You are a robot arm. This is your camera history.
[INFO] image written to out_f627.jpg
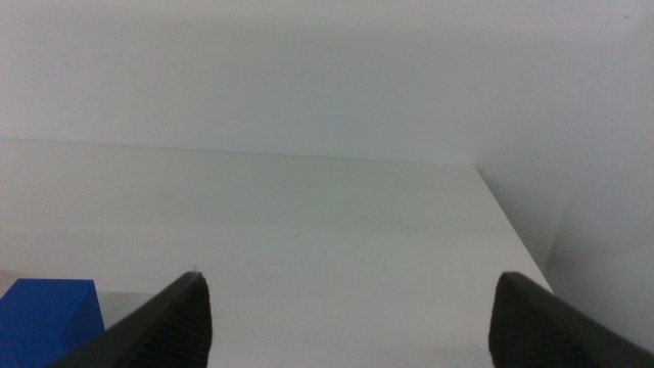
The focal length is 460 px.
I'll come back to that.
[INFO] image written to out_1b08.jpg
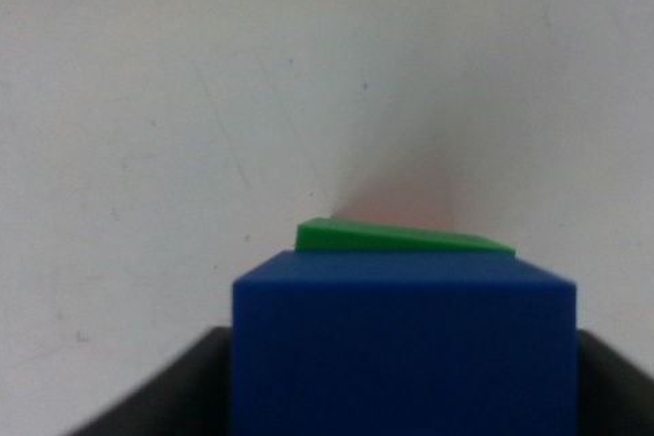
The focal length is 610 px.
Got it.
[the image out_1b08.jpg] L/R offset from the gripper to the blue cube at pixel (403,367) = right by 0.2 centimetres
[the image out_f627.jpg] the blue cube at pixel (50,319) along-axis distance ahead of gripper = 13.0 centimetres
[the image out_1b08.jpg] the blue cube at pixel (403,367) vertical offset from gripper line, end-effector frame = up by 1.0 centimetres
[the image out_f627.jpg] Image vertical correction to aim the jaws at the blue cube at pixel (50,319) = down
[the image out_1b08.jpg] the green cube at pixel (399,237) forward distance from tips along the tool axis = 9.8 centimetres
